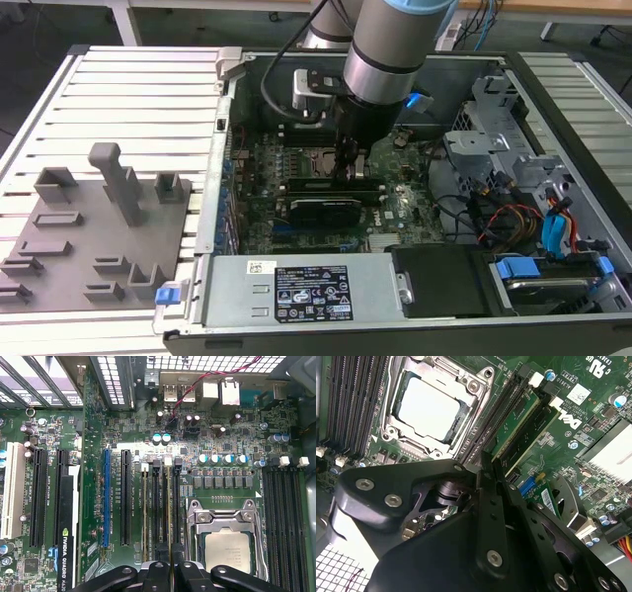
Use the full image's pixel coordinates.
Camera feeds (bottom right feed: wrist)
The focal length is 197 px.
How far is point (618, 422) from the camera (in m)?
0.152
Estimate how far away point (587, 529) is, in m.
0.204
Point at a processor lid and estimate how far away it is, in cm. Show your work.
Position in the image: (427, 408)
Endpoints: (403, 397), (451, 425)
Span in the image = sqrt((451 - 403)^2 + (425 - 397)^2) = 56 px
Real span ≈ 4.4 cm
Depth = focal length * real span / span in the image = 197 * 4.4 / 56 = 15.5 cm
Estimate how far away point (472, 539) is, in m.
0.073
